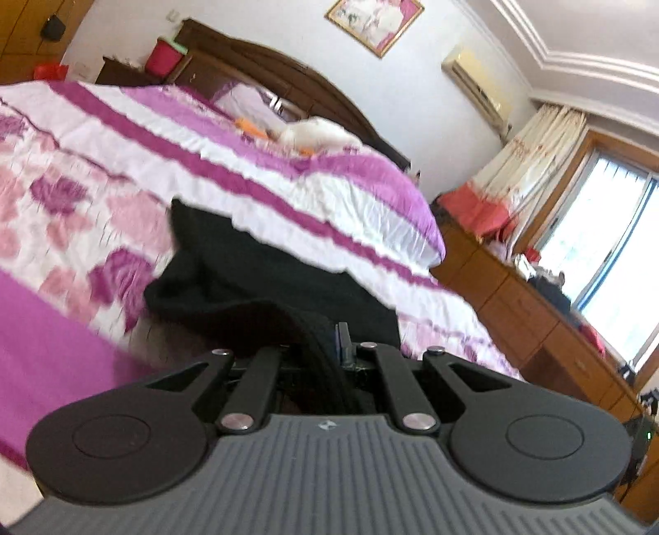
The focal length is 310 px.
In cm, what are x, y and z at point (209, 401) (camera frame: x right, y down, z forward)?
(-3.2, 3.7, 7.1)

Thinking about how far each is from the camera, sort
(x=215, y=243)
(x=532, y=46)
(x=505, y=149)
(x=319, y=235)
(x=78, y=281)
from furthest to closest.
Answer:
(x=505, y=149) > (x=532, y=46) > (x=319, y=235) > (x=215, y=243) > (x=78, y=281)

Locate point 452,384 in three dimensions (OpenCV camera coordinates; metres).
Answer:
(0.033, 0.034, 0.073)

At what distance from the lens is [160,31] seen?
1523 mm

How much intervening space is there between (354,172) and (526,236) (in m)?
1.76

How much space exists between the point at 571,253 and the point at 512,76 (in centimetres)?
179.3

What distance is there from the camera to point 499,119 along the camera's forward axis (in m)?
2.38

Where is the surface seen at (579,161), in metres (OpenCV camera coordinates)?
(2.195, -0.854, 1.939)

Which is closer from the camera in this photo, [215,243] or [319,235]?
[215,243]

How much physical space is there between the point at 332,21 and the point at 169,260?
232.8 centimetres

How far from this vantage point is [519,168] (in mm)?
2260

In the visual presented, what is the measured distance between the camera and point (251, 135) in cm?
148.1

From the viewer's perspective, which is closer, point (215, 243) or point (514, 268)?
point (215, 243)

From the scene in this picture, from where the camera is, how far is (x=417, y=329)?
0.62 meters

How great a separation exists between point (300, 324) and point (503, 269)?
2133 mm

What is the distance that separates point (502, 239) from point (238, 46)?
8.256 ft

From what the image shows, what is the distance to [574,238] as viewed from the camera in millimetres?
2001

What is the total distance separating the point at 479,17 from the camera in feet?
6.11

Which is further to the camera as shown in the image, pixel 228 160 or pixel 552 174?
pixel 552 174

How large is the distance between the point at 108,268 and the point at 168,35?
230.4 cm

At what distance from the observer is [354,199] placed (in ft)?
3.65

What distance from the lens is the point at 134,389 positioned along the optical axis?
0.207 feet

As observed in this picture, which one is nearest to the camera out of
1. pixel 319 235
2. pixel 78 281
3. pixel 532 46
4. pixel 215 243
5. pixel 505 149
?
pixel 78 281
